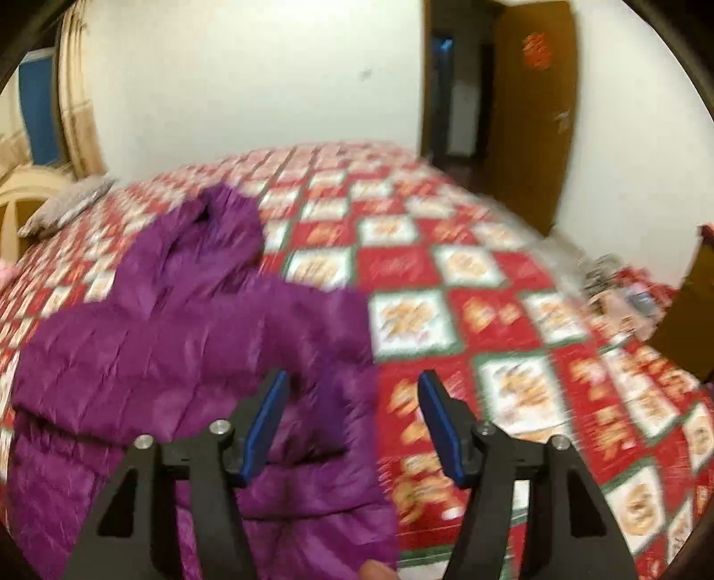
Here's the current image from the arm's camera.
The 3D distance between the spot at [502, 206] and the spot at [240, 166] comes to 2236 millimeters.
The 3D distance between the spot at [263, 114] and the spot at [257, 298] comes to 1924 millimeters.
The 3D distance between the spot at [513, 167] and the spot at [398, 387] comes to 2448 millimeters.
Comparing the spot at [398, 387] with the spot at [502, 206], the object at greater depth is the spot at [502, 206].
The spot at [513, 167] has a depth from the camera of 1818 millimeters.
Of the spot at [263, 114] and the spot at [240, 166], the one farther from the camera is the spot at [263, 114].
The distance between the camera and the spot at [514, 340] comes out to 238 millimeters.
